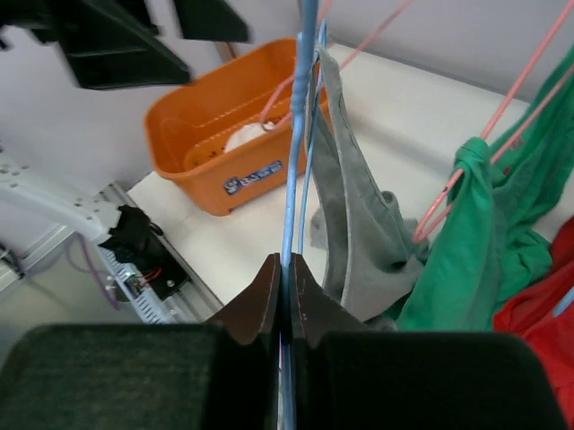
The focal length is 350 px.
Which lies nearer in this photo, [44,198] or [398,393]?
[398,393]

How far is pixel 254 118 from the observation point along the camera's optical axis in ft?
2.840

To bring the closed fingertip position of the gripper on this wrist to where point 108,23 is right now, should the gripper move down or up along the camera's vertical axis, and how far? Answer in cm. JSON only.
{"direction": "up", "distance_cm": 14.4}

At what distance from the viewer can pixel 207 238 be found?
729mm

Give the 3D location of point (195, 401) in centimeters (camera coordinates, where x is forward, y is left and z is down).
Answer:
(3.0, 0.8, 1.6)

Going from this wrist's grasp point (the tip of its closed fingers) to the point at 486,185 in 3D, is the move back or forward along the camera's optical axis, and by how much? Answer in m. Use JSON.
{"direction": "forward", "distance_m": 0.113}

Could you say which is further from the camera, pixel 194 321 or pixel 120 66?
pixel 194 321

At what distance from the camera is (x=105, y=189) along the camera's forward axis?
2.957 feet

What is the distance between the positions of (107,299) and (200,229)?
0.235 m

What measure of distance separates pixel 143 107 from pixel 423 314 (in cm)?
78.7

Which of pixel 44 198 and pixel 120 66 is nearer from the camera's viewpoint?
pixel 120 66

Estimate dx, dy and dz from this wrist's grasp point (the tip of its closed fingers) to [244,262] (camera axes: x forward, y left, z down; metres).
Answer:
(0.526, 0.083, 0.064)

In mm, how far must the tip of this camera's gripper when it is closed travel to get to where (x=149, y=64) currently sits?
177

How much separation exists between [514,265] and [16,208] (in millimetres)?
977

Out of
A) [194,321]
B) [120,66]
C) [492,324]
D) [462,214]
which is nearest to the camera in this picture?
[120,66]

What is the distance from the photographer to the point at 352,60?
93.3cm

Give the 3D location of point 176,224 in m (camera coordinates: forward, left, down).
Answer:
(0.775, 0.248, 0.011)

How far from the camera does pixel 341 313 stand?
0.083 metres

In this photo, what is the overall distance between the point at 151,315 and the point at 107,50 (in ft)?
1.768

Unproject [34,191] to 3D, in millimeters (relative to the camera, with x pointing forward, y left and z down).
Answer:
(514, 376, -42)

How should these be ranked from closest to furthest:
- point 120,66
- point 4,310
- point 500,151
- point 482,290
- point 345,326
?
point 345,326
point 120,66
point 500,151
point 482,290
point 4,310

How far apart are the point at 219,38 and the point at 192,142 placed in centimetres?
57.3

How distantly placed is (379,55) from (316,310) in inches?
39.18

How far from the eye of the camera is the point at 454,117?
735mm

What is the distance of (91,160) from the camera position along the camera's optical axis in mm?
842

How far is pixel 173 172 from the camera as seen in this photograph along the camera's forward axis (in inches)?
28.68

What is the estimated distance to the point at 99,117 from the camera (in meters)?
0.801
